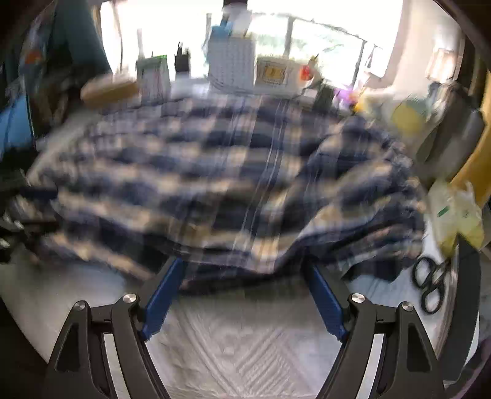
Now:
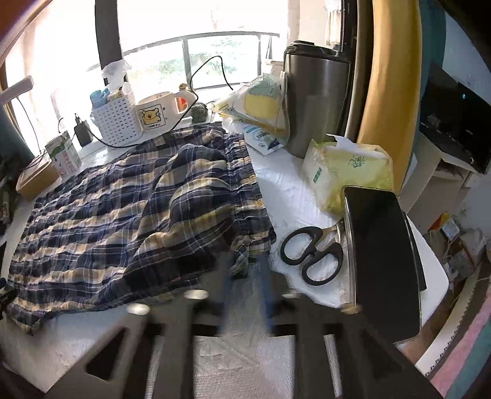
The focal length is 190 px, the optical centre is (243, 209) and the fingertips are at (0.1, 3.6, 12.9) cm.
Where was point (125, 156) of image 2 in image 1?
[257, 100]
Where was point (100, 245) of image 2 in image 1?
[209, 190]
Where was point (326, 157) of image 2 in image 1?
[455, 200]
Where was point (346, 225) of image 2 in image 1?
[452, 266]
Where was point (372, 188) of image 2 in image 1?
[468, 242]
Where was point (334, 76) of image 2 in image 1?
[476, 126]
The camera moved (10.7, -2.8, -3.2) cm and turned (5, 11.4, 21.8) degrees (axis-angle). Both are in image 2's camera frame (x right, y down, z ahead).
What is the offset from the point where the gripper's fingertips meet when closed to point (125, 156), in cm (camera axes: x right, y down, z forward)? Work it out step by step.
In image 1: (257, 100)
Lens distortion: too large to triangulate
Depth ≈ 25.4 cm
Right of the camera ≈ -19.0 cm
Down from the camera ≈ -8.6 cm
Offset = (right, down, depth) − fingertips = (-19.0, -8.6, 25.4) − (0.1, 3.6, 12.9) = (-19.1, -12.2, 12.5) cm
Between the fingers? no
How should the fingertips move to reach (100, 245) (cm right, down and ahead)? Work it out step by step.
In image 1: (209, 190)
Lens distortion: too large to triangulate
Depth ≈ 16.4 cm
Right of the camera ≈ -16.0 cm
Down from the camera ≈ 4.0 cm
Offset = (right, down, depth) − fingertips = (-16.0, 4.0, 16.4) − (0.1, 3.6, 12.9) = (-16.1, 0.4, 3.5) cm
Between the fingers? no
